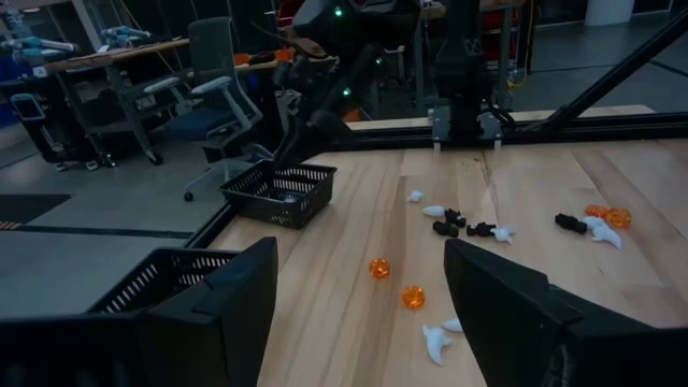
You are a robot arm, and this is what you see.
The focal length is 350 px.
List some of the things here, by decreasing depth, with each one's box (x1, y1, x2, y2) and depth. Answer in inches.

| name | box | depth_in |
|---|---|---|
| wooden desk | [45, 39, 189, 73] | 122.4 |
| office chair | [148, 17, 273, 202] | 91.7 |
| black plastic basket | [219, 160, 336, 229] | 22.5 |
| white plastic piece | [422, 205, 445, 217] | 18.8 |
| black plastic piece | [445, 209, 467, 228] | 17.8 |
| black plastic piece | [432, 221, 459, 238] | 17.1 |
| orange faceted ball | [585, 204, 608, 219] | 16.5 |
| white plastic piece | [490, 227, 515, 244] | 16.1 |
| black plastic piece | [555, 214, 587, 234] | 16.0 |
| orange faceted ball | [606, 207, 632, 229] | 15.7 |
| white plastic piece | [582, 216, 607, 230] | 15.7 |
| orange faceted ball | [370, 259, 390, 278] | 15.3 |
| white plastic piece | [592, 225, 622, 249] | 15.1 |
| wooden desk | [211, 140, 688, 387] | 15.0 |
| orange faceted ball | [402, 285, 426, 310] | 13.7 |
| white plastic piece | [422, 325, 453, 366] | 11.8 |

